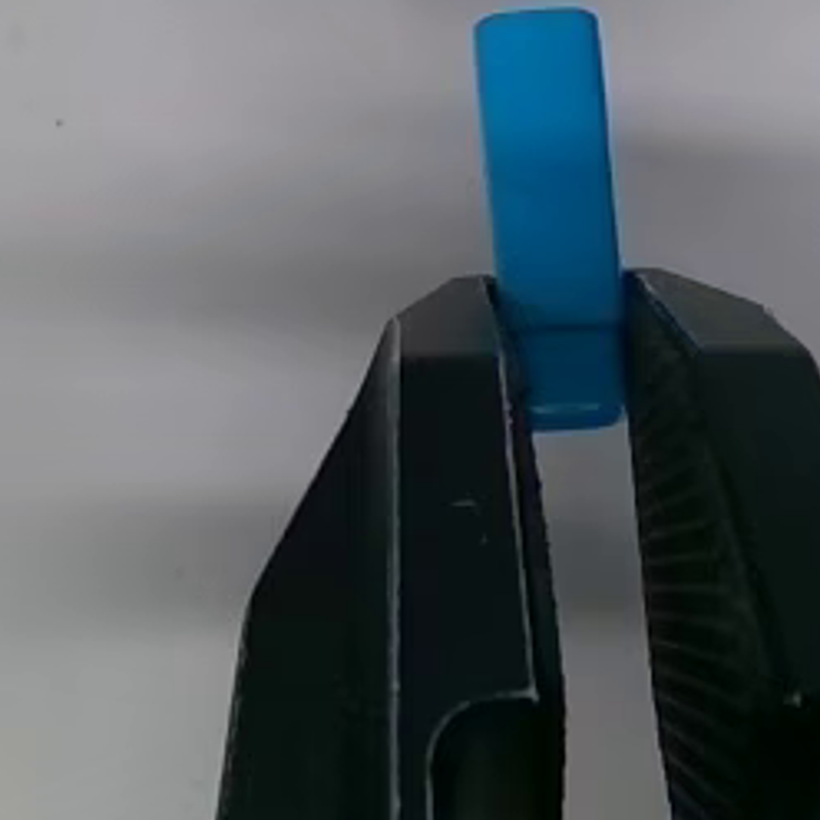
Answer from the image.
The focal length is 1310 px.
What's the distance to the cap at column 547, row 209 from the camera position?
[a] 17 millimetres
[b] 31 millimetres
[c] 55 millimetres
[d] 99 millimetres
d
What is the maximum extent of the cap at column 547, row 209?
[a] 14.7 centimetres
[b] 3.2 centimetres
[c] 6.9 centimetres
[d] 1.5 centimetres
b
